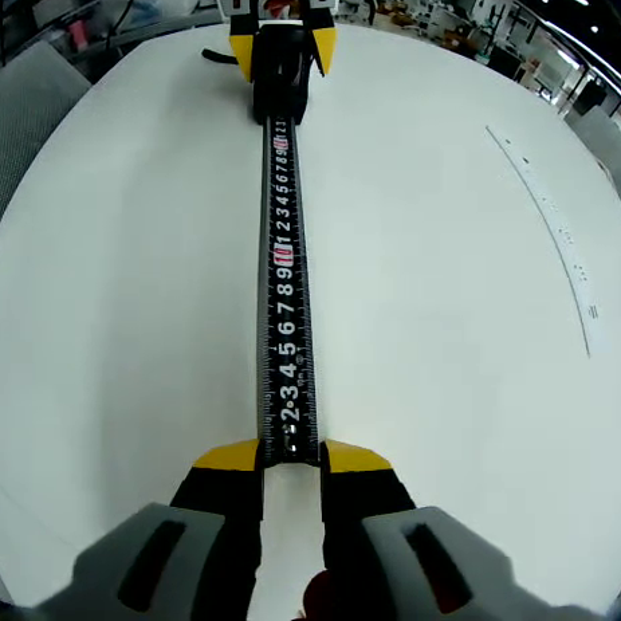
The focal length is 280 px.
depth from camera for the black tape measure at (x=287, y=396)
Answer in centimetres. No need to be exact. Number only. 12
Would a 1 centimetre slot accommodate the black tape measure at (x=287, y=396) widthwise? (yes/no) no
